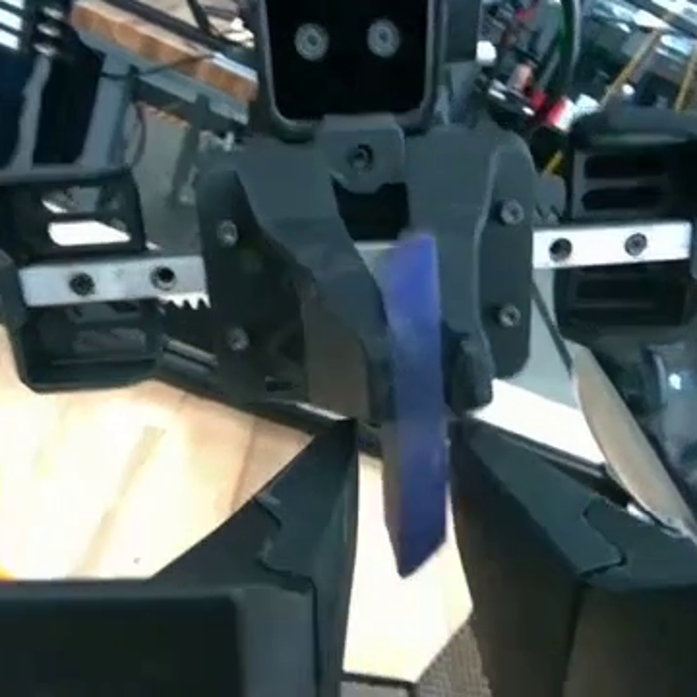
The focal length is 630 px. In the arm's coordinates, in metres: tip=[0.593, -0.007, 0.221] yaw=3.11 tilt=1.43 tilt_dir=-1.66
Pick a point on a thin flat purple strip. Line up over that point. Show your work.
Thin flat purple strip: pixel (413, 436)
Spot straight below the gripper: (414, 450)
Gap right in the picture ≈ -0.007 m
Gap up in the picture ≈ -0.016 m, ignoring height (the point only appears above the landing spot because of the viewpoint)
Picture right, in the arm's axes = (cos(yaw), sin(yaw)) = (cos(3.11), sin(3.11)) = (-1.000, 0.032)
Picture up, in the arm's axes = (-sin(yaw), cos(yaw)) = (-0.032, -1.000)
Move = gap right × picture right + gap up × picture up = -0.007 × (-1.000, 0.032) + (-0.016) × (-0.032, -1.000) = (0.008, 0.016) m
New position = tip + move = (0.593, -0.007) + (0.008, 0.016) = (0.601, 0.009) m
Distance to move = √(0.008² + 0.016²) = 0.018 m
Lined up before the move (within 0.02 m)? 0.018 < 0.02, so yes
